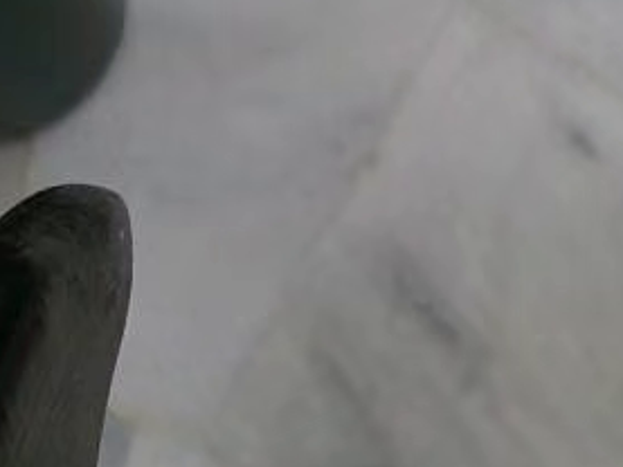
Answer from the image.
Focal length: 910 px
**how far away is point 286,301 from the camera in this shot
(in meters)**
~0.671 meters

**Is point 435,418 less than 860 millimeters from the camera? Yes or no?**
Yes

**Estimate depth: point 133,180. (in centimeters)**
~68.1 centimeters

